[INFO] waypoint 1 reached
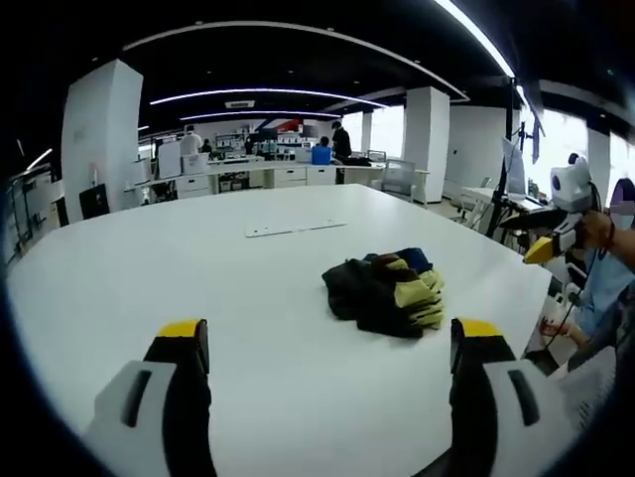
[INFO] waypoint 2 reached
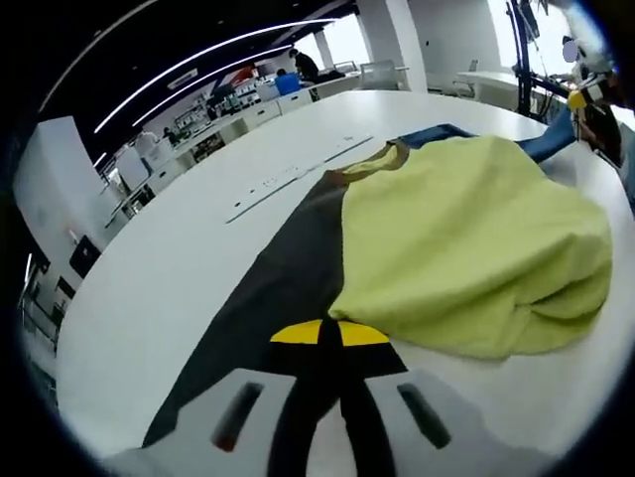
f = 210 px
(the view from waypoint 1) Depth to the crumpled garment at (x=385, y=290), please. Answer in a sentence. From the look of it, the crumpled garment at (x=385, y=290) is 269 mm from the camera.
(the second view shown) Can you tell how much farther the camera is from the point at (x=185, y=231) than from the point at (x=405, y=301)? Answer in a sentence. With the point at (x=405, y=301) set to zero depth, the point at (x=185, y=231) sits at 195 mm.
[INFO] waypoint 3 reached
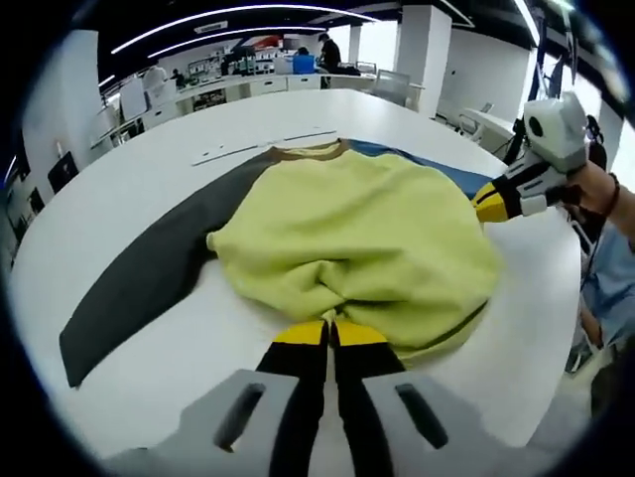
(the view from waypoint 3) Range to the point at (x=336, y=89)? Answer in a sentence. The camera's distance to the point at (x=336, y=89) comes out to 863 mm.
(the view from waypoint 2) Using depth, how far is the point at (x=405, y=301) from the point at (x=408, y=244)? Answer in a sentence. The Euclidean distance from the point at (x=405, y=301) to the point at (x=408, y=244) measures 43 mm.
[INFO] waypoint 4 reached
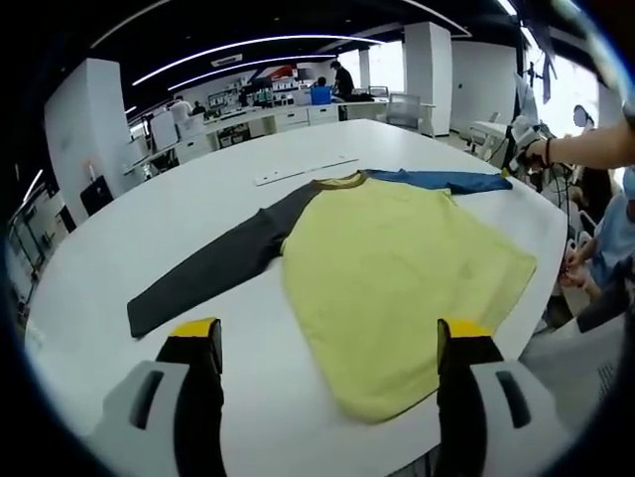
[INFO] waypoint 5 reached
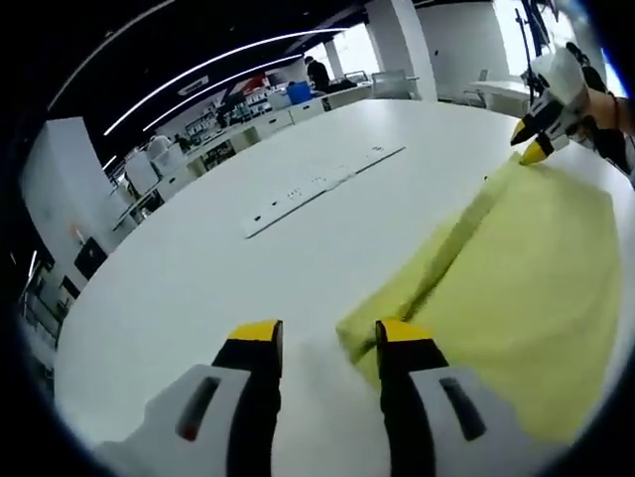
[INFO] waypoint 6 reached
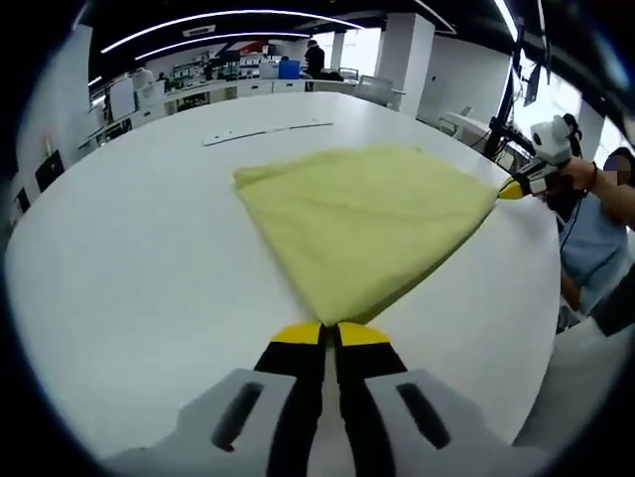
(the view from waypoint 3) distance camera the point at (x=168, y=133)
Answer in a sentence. Relative to the camera, the point at (x=168, y=133) sits at a depth of 463 mm.
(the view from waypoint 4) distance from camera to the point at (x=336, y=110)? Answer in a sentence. Looking through the camera, the point at (x=336, y=110) is about 2240 mm away.
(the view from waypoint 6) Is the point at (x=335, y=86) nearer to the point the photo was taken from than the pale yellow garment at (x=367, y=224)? Nope
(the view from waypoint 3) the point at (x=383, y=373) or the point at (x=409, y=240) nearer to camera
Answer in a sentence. Of the two, the point at (x=383, y=373) and the point at (x=409, y=240), the one nearest the camera is the point at (x=383, y=373).
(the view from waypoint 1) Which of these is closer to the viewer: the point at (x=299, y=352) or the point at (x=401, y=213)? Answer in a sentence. The point at (x=299, y=352) and the point at (x=401, y=213) differ in depth, and the closer of them is the point at (x=299, y=352).
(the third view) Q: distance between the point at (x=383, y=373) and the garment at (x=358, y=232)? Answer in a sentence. The straight-line distance between the point at (x=383, y=373) and the garment at (x=358, y=232) is 113 mm.
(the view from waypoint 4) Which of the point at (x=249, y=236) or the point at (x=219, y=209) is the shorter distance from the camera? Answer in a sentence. Between the point at (x=249, y=236) and the point at (x=219, y=209), the one that comes first in depth is the point at (x=249, y=236).
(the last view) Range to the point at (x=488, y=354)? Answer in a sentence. Seen from the camera, the point at (x=488, y=354) lies at a depth of 107 mm.
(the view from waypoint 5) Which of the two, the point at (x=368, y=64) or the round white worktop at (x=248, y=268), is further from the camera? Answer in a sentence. Between the point at (x=368, y=64) and the round white worktop at (x=248, y=268), the greater distance from the camera belongs to the point at (x=368, y=64).
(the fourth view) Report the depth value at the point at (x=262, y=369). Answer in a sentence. Looking through the camera, the point at (x=262, y=369) is about 170 mm away.
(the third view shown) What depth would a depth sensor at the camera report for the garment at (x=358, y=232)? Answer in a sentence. From the lens, the garment at (x=358, y=232) is about 164 mm away.
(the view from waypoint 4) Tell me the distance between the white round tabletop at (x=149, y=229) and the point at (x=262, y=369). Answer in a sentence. The direct distance between the white round tabletop at (x=149, y=229) and the point at (x=262, y=369) works out to 473 mm.
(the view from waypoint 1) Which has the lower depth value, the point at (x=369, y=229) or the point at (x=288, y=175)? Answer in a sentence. In the depth comparison of the point at (x=369, y=229) and the point at (x=288, y=175), the closer one is the point at (x=369, y=229).
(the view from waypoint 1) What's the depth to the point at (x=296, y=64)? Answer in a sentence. Looking through the camera, the point at (x=296, y=64) is about 3005 mm away.
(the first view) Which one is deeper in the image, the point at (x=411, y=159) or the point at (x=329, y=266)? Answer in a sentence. Of the two, the point at (x=329, y=266) and the point at (x=411, y=159), the farther is the point at (x=411, y=159).
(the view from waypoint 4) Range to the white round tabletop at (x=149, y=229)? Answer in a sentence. The camera sees the white round tabletop at (x=149, y=229) at a depth of 393 mm.
